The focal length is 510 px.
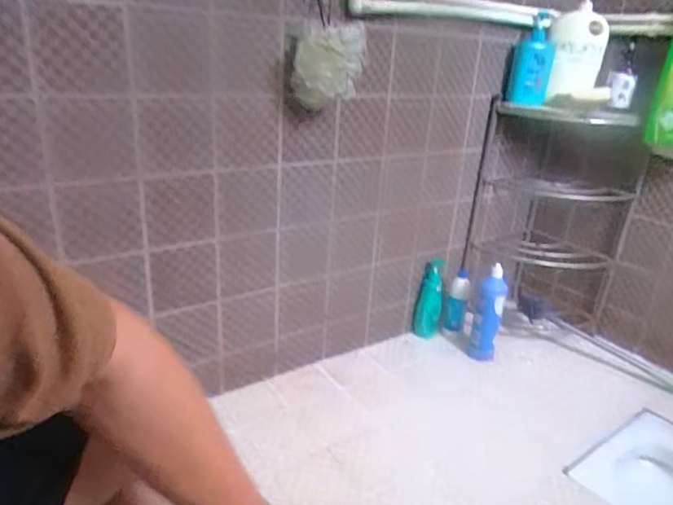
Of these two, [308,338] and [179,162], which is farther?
[308,338]

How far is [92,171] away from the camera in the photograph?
0.912 meters

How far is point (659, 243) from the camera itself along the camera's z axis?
138.1cm

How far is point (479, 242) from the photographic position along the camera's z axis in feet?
5.245

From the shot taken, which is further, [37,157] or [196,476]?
[37,157]

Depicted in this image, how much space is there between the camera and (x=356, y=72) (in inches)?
41.34

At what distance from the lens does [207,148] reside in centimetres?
102.9

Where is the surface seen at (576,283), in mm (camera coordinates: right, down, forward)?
(733, 93, 1548)

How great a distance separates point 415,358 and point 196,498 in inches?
44.27

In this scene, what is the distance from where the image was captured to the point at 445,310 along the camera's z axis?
1524 mm

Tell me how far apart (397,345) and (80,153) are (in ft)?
3.295

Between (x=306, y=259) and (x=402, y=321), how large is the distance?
1.556ft

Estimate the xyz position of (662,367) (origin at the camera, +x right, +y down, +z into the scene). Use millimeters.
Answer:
(921, 326, 1434)

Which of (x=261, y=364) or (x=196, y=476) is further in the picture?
(x=261, y=364)

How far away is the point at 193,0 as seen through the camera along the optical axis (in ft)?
2.992

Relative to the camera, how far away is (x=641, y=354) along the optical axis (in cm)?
147.0

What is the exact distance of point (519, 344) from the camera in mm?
1520

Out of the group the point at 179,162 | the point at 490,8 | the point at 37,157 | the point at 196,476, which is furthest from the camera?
the point at 490,8

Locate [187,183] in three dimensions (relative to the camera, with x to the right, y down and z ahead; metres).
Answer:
(-0.303, -0.140, 1.034)

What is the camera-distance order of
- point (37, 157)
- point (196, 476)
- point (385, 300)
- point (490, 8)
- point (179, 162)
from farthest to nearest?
point (385, 300), point (490, 8), point (179, 162), point (37, 157), point (196, 476)

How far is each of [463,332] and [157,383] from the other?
1.263 metres

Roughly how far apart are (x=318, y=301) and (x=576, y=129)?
802mm

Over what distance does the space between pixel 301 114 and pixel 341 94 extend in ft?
0.336
